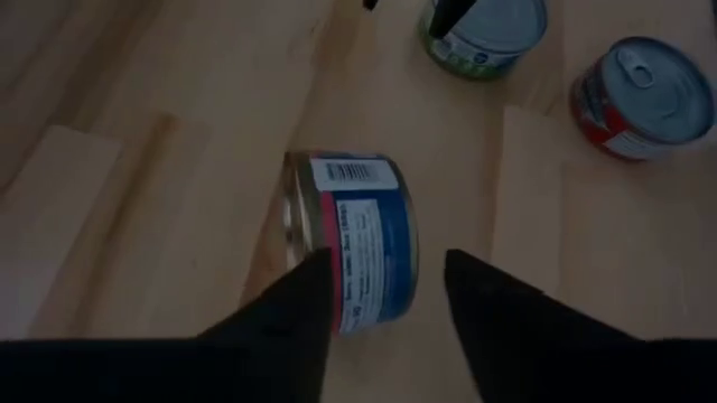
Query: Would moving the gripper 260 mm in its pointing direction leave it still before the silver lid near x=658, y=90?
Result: No.
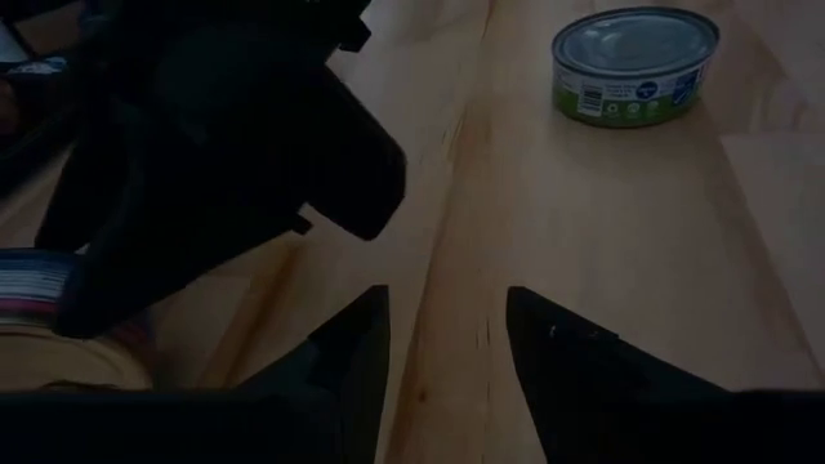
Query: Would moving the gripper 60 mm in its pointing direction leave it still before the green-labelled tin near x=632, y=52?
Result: Yes.
